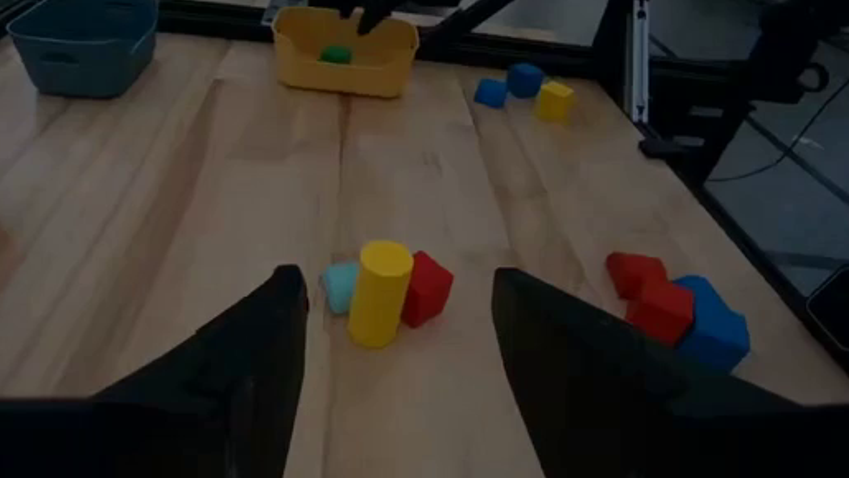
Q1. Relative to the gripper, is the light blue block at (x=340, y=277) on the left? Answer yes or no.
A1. yes

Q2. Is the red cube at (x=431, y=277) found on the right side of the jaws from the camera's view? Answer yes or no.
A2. yes

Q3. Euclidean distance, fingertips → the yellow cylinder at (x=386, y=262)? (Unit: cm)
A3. 17.4

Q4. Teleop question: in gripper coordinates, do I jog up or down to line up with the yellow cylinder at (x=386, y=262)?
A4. down

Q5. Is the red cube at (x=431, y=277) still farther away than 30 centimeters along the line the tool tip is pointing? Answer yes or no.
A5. no

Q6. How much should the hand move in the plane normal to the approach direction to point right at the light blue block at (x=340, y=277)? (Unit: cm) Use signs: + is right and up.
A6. (-2.3, -10.0)

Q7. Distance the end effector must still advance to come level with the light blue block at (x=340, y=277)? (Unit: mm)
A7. 197

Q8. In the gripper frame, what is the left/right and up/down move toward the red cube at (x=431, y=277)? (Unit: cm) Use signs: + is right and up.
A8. (3.2, -9.5)

